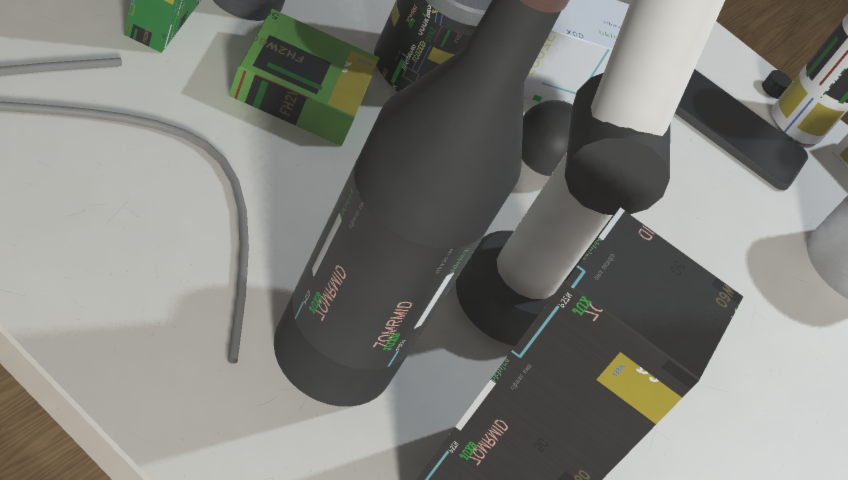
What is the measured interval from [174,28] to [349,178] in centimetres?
28.4

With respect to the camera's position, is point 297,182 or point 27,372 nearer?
point 27,372

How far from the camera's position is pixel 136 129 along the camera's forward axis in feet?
2.482

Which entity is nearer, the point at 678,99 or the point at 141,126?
the point at 678,99

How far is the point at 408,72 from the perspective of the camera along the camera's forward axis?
857mm

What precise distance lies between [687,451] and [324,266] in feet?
0.954

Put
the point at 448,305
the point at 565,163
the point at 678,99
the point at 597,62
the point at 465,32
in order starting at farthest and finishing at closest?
the point at 597,62, the point at 465,32, the point at 448,305, the point at 565,163, the point at 678,99

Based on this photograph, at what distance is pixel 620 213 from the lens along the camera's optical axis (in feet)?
1.810

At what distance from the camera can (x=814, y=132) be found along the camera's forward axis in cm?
102.5

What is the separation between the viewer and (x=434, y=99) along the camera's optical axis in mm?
536

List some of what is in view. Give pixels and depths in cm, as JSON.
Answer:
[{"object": "phone", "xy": [741, 132], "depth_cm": 100.2}, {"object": "ball", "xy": [546, 135], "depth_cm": 83.9}]

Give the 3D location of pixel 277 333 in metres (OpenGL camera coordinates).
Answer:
(-0.086, -0.055, -0.684)

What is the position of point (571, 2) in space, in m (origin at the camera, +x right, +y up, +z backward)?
(0.116, 0.187, -0.917)

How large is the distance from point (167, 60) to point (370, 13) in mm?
190

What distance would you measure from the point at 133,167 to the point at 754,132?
0.547 metres

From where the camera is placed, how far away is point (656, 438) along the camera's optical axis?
2.470 feet

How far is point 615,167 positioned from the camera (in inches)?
25.29

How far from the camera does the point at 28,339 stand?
24.82 inches
